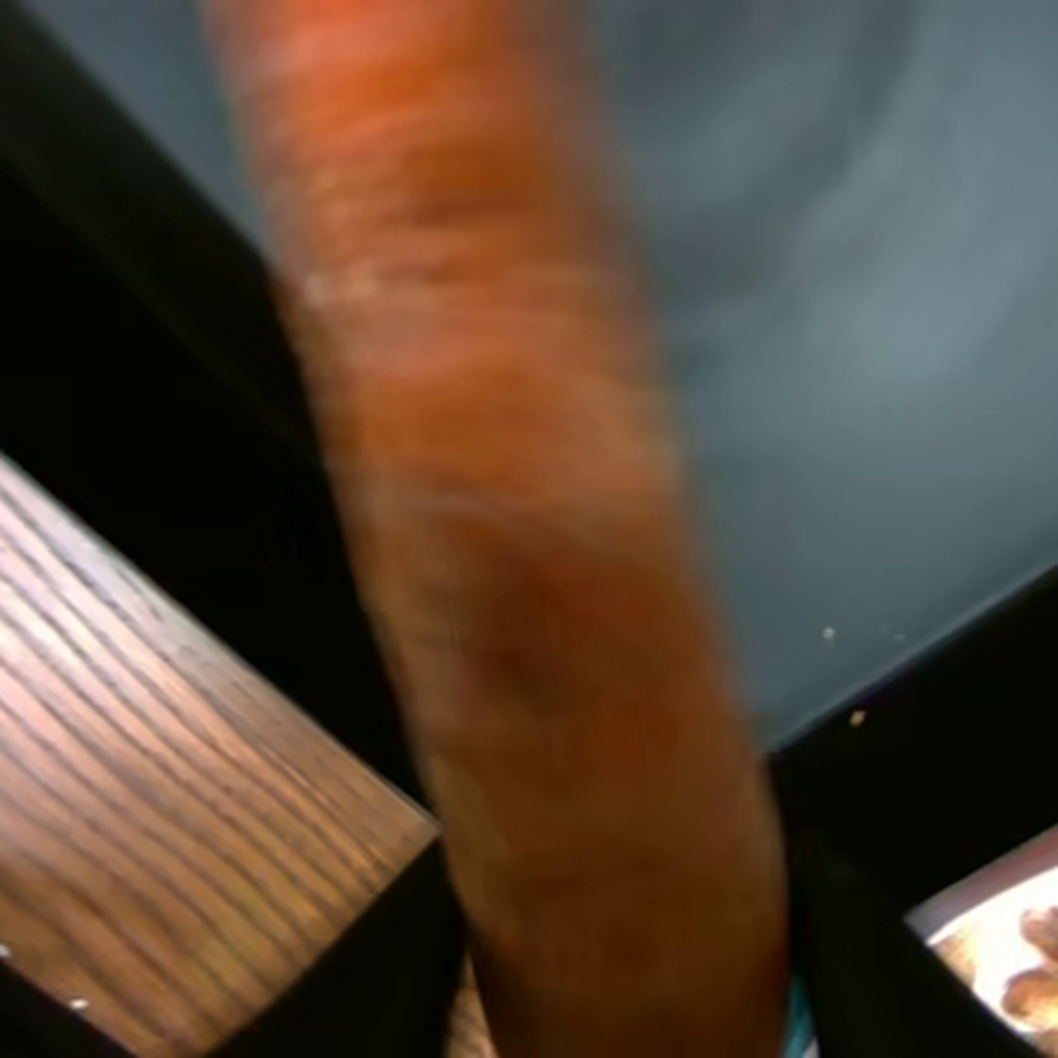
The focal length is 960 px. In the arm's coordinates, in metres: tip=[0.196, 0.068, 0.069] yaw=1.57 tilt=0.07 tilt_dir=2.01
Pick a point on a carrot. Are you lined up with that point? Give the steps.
Carrot: at (462, 304)
Where the gripper would land: (627, 869)
Gap right in the picture: about -0.012 m
Gap up in the picture: about 0.055 m
Picture right, in the arm's axes = (cos(yaw), sin(yaw)) = (cos(1.57), sin(1.57)) = (0.001, 1.000)
Picture up, in the arm's axes = (-sin(yaw), cos(yaw)) = (-1.000, 0.001)
Move = gap right * picture right + gap up * picture up = -0.012 * (0.001, 1.000) + 0.055 * (-1.000, 0.001) = (-0.055, -0.012) m
Goal = tip + move = (0.196, 0.068) + (-0.055, -0.012) = (0.141, 0.056) m
Distance to move = sqrt((-0.055)^2 + (-0.012)^2) = 0.056 m
Lined up (within 0.02 m)? 0.056 >= 0.02, so no
